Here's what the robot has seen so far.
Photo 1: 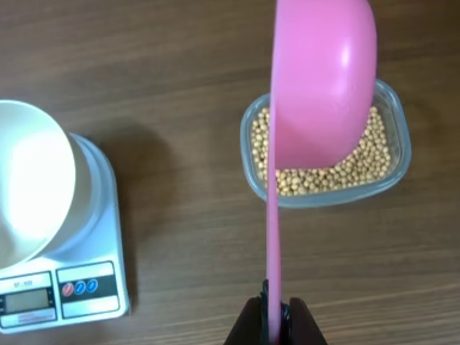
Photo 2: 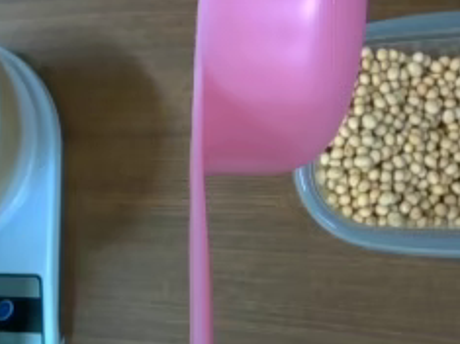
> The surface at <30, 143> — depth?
Roughly 0.394 m.
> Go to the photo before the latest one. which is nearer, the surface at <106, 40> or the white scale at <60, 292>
The white scale at <60, 292>, by the look of it.
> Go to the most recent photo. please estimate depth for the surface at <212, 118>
Maybe 0.108 m.
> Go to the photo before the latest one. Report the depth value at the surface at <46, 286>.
The depth is 0.452 m.
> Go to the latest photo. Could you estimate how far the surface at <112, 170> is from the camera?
It's about 0.426 m away.
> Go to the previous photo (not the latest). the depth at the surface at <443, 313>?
Depth: 0.376 m.
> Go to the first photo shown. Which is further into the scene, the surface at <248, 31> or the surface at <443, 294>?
It would be the surface at <248, 31>.
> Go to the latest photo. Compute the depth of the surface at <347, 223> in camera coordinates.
0.323 m.
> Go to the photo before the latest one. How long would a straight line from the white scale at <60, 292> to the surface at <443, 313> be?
Around 0.413 m.
